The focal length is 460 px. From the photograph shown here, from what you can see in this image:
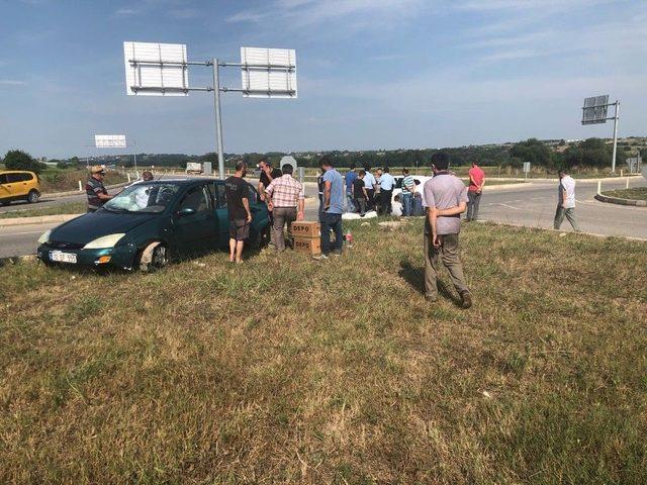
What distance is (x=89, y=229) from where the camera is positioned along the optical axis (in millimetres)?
7012

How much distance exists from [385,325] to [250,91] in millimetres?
15012

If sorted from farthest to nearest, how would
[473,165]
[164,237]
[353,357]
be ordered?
[473,165] > [164,237] > [353,357]

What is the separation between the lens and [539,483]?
2438 millimetres

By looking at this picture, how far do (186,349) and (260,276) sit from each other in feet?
8.58

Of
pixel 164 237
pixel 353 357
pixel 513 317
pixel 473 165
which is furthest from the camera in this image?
pixel 473 165

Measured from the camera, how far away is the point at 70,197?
31.8 m

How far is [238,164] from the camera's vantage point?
793cm

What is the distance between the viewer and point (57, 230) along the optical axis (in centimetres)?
724

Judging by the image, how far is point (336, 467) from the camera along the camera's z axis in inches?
104

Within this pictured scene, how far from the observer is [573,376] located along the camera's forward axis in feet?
12.0

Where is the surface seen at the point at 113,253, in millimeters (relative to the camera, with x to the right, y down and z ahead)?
(-3024, 153, 6684)

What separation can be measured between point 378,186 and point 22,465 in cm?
1360

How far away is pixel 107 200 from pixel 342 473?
7.86m

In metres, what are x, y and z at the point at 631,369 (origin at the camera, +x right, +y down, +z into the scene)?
(2.41, 1.00, 3.64)

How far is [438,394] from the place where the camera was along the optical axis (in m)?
3.38

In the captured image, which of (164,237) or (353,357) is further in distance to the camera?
(164,237)

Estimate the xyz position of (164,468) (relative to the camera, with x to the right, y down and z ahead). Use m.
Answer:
(-0.88, 1.25, 2.56)

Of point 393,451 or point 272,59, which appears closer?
point 393,451

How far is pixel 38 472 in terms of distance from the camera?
254 cm

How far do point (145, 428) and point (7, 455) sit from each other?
2.41ft

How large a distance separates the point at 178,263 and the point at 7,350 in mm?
3627

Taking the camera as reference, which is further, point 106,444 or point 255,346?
point 255,346
